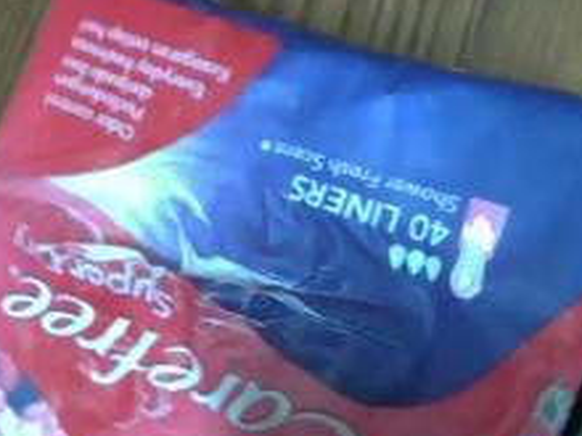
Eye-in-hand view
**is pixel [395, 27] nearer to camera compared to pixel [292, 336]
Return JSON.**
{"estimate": false}

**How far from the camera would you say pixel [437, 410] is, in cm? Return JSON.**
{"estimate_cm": 13.8}

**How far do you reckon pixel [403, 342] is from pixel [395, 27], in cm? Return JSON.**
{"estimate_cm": 9.3}

